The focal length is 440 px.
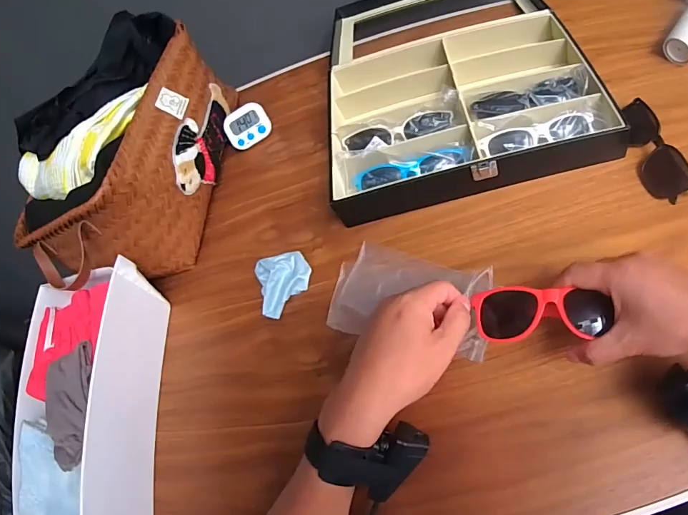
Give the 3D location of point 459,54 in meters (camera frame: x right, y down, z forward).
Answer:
(0.151, -0.278, 0.542)

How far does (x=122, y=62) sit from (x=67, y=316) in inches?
14.59

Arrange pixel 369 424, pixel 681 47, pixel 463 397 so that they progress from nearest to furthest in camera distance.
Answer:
pixel 369 424, pixel 463 397, pixel 681 47

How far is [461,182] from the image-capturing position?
0.65 metres

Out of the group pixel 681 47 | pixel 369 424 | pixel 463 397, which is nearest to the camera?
pixel 369 424

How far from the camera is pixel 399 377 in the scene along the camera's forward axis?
30.3 cm

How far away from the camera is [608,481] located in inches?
11.08

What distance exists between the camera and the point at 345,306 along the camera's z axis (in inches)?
17.89

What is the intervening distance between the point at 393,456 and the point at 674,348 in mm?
222

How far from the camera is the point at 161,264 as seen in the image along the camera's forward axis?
1.812 feet

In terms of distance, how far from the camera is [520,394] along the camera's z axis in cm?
34.8

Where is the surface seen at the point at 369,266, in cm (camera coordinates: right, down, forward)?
(2.7, 0.9, 46.4)

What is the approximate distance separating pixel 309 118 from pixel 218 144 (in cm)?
14.0

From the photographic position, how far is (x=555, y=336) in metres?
0.36

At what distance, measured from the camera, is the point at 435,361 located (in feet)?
1.01

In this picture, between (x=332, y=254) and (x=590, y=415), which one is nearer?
(x=590, y=415)

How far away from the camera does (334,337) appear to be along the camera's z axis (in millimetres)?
453

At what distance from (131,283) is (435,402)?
0.38 m

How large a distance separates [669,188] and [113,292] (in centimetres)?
63.6

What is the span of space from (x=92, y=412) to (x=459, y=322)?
0.39 metres

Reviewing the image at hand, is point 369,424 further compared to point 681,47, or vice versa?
point 681,47

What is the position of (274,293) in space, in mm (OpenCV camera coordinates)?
(-78, 40, 491)
